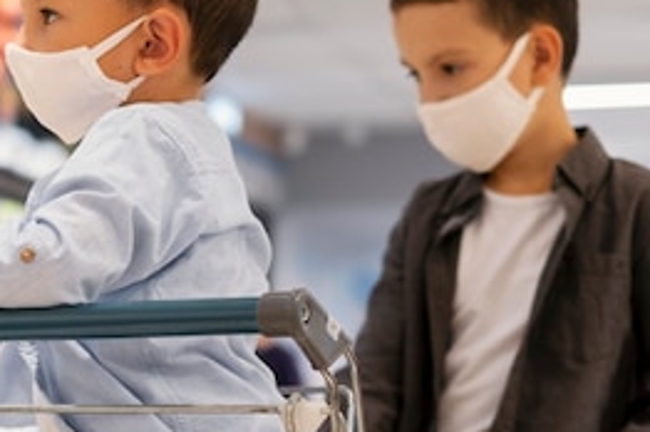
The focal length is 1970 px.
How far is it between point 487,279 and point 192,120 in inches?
29.9

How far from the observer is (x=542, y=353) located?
8.00 ft

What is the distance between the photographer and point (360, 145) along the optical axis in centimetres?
1264

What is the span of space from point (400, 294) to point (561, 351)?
27 cm

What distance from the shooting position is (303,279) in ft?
42.4

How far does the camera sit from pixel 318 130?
12.7 meters

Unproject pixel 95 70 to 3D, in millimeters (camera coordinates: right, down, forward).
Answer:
(-220, -139, 1884)

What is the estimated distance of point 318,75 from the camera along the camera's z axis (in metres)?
10.9

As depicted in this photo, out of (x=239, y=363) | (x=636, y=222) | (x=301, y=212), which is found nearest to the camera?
(x=239, y=363)

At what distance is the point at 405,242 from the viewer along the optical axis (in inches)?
103

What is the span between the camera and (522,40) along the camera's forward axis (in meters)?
2.56

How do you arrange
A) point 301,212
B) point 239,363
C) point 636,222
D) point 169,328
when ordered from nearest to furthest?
1. point 169,328
2. point 239,363
3. point 636,222
4. point 301,212

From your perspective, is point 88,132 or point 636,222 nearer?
point 88,132

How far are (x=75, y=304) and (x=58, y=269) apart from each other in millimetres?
37

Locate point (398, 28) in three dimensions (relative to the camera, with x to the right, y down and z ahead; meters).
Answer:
(0.09, -0.24, 2.52)

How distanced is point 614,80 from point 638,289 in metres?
8.51

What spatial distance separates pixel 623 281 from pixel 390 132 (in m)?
10.2

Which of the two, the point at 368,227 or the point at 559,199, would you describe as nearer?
the point at 559,199

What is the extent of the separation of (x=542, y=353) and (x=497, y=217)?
0.23 metres

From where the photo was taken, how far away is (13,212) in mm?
5045

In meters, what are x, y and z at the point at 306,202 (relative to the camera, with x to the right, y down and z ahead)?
(-0.12, -0.09, 12.78)

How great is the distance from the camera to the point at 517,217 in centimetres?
257
